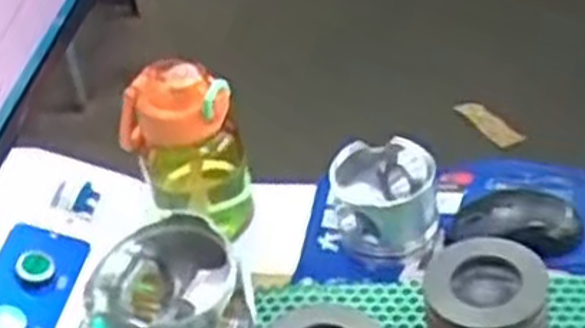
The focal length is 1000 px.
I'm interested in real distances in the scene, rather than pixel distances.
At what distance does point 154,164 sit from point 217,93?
10.9 centimetres

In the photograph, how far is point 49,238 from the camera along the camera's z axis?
0.876 meters

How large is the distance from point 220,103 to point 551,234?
31.0cm

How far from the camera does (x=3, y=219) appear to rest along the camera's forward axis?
87.7 centimetres

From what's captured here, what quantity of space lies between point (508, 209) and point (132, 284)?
32.7cm

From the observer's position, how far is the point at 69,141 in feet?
8.369

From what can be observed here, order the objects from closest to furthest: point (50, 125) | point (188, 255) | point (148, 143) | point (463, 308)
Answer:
point (463, 308), point (188, 255), point (148, 143), point (50, 125)

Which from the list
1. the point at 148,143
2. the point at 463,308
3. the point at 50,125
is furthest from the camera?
the point at 50,125

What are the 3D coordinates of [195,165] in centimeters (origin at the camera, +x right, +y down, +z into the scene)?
(-8.6, 0.1, 90.2)

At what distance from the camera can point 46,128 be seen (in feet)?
8.181

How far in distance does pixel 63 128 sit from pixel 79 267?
5.501 feet

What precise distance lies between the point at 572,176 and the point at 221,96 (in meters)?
0.361

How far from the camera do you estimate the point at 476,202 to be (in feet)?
2.994

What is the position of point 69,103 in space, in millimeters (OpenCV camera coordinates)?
(-532, -145, 2447)

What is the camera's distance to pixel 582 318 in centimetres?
78.1

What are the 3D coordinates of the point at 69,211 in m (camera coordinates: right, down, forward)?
(-0.200, 0.042, 0.921)

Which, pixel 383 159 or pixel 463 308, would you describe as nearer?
pixel 463 308

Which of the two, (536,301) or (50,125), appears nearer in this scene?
(536,301)

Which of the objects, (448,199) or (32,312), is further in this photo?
(448,199)

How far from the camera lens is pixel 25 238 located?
2.855 feet

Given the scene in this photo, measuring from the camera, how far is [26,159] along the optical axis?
36.46 inches

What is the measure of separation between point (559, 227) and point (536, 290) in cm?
17.9

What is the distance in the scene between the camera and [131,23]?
8.707 ft
